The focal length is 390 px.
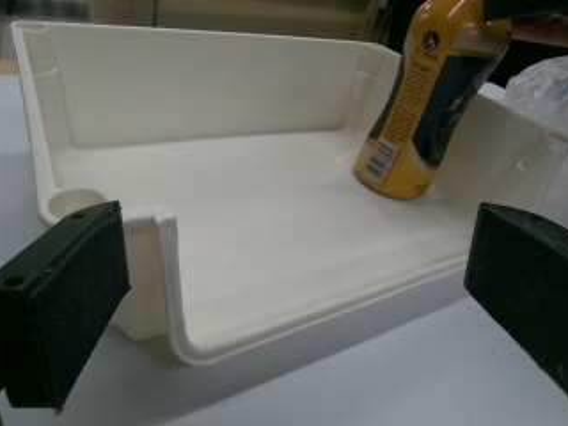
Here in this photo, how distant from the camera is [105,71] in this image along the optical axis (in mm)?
250

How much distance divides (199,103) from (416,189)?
0.591 ft

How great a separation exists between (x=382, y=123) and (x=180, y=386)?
227 mm

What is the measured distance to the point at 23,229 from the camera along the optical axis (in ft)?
0.680

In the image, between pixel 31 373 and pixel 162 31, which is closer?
pixel 31 373

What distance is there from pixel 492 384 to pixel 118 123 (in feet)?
0.918

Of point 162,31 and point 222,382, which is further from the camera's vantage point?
point 162,31

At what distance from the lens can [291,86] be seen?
1.104ft

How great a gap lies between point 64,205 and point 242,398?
0.364ft

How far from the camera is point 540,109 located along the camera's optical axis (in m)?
0.346

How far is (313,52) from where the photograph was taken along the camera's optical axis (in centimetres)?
33.1

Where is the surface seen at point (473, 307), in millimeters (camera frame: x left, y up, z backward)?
(-109, -55, -231)

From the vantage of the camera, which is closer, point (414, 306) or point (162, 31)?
point (414, 306)

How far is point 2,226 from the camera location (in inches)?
8.12

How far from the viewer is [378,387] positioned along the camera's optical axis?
0.180 m

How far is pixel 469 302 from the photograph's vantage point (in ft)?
0.768

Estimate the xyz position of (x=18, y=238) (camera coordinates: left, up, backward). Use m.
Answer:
(0.147, -0.014, -0.202)

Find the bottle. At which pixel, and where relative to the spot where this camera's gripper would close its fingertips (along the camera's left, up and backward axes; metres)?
(423, 98), offset (-0.092, 0.085, -0.152)
